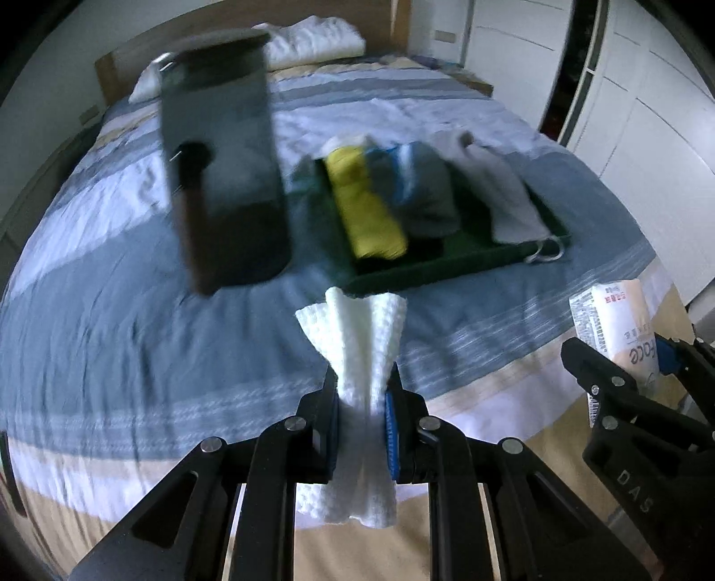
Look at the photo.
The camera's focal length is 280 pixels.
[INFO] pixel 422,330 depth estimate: 24.2 cm.
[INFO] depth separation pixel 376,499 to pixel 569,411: 11.9 cm.
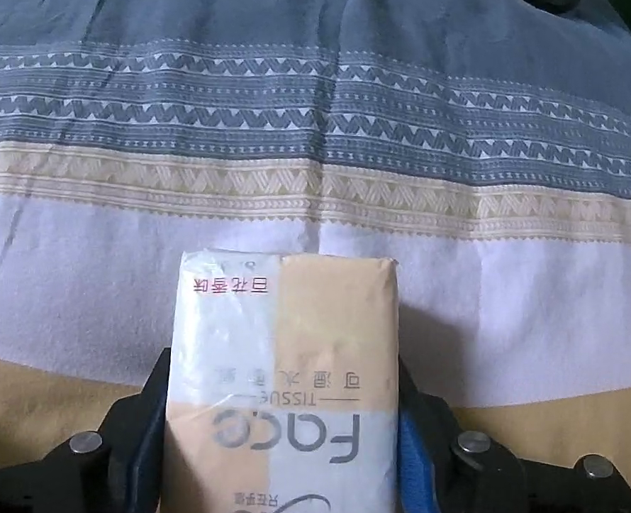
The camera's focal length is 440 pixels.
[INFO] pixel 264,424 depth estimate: 8.8 cm.
